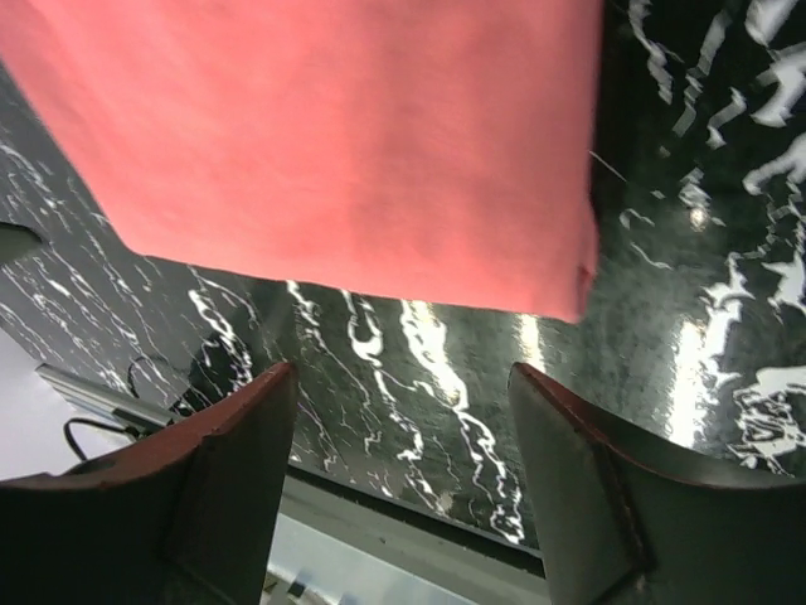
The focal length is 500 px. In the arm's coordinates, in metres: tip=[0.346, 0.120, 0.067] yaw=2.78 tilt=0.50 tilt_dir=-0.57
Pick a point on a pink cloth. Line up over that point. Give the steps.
Pink cloth: at (384, 148)
Spot straight below the gripper: (451, 299)
Error right in the image ≈ -0.027 m
Error up in the image ≈ 0.049 m
Image right, in the arm's axes = (cos(yaw), sin(yaw)) = (cos(2.78), sin(2.78)) = (-0.935, 0.354)
Image up, in the arm's axes = (-sin(yaw), cos(yaw)) = (-0.354, -0.935)
Move = error right · image right + error up · image up = -0.027 · (-0.935, 0.354) + 0.049 · (-0.354, -0.935) = (0.008, -0.055) m
Target = tip + move = (0.346, 0.120) + (0.008, -0.055) = (0.354, 0.065) m
Distance to move = √(0.008² + (-0.055)²) = 0.056 m
Lined up before the move (within 0.02 m)? 0.056 ≥ 0.02, so no
